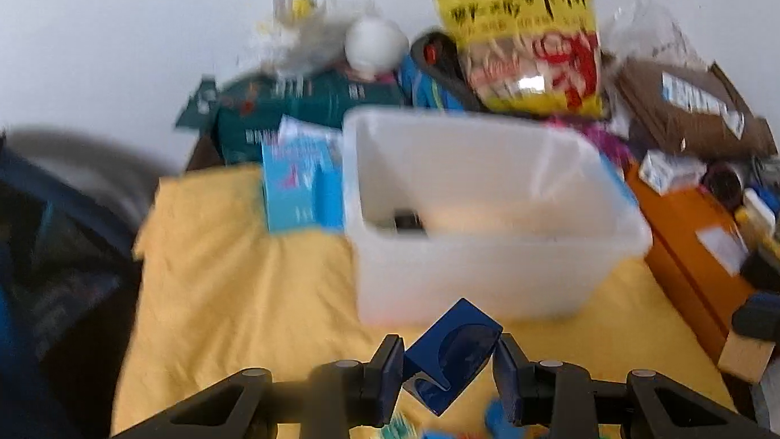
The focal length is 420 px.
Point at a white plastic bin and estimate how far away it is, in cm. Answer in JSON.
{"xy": [525, 213], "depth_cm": 53.1}
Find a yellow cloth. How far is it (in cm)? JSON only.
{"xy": [232, 295], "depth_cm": 36.7}
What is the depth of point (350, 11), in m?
0.521
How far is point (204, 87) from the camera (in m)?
0.581
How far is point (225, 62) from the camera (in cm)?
60.8
